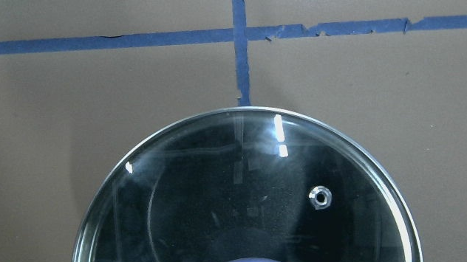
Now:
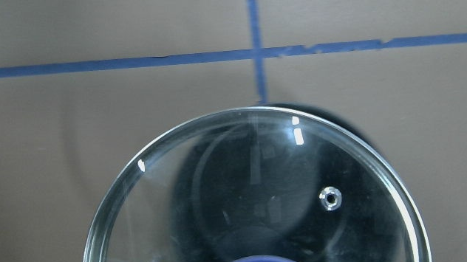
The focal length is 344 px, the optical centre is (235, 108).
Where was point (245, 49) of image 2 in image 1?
[225, 29]
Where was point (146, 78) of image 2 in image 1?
[93, 64]
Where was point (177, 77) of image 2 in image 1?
[134, 63]
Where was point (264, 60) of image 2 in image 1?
[249, 43]
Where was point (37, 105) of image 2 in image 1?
out of view
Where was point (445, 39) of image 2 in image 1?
out of view
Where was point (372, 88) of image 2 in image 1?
[393, 85]
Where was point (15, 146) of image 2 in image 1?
out of view
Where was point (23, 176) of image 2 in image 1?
out of view
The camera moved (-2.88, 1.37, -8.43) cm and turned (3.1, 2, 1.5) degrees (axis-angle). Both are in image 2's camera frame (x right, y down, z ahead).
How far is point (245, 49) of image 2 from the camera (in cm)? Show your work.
Match in image 1: (225, 29)
Lens distortion: small
Without the rotation = (225, 29) rotated by (-3.1, -2, -1.5) degrees = (211, 49)
Shift in x = 211 − 245 = -34 px
Pixels from centre = 211 − 235 = -24 px
Depth = (focal length × move right − pixels from centre × move ahead) ÷ shift = (344 × (-2.88) − (-24) × (-8.43)) ÷ (-34) = (-990.72 − 202.32) ÷ (-34) = -1193.04 ÷ (-34) = 35.1 cm
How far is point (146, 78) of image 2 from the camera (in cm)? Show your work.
Match in image 1: (93, 64)
Lens distortion: small
Without the rotation = (93, 64) rotated by (-3.1, -2, -1.5) degrees = (79, 86)
Shift in x = 79 − 146 = -67 px
Pixels from centre = 79 − 235 = -156 px
Depth = (focal length × move right − pixels from centre × move ahead) ÷ shift = (344 × (-2.88) − (-156) × (-8.43)) ÷ (-67) = (-990.72 − 1315.08) ÷ (-67) = -2305.8 ÷ (-67) = 34.4 cm
